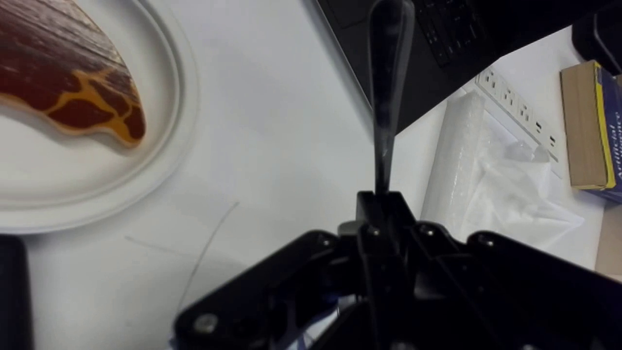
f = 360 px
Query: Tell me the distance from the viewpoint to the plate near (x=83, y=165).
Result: 184 mm
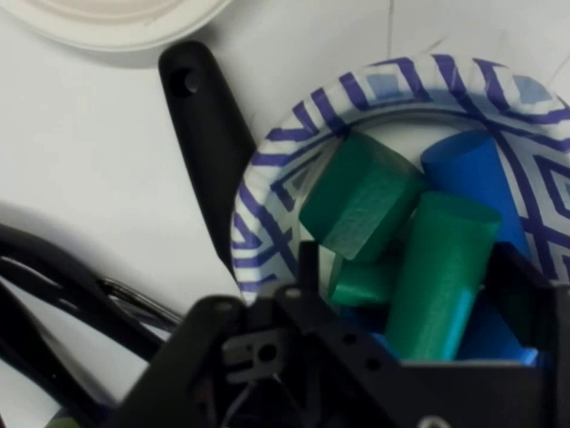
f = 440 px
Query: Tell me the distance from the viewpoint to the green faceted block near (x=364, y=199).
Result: 163 mm
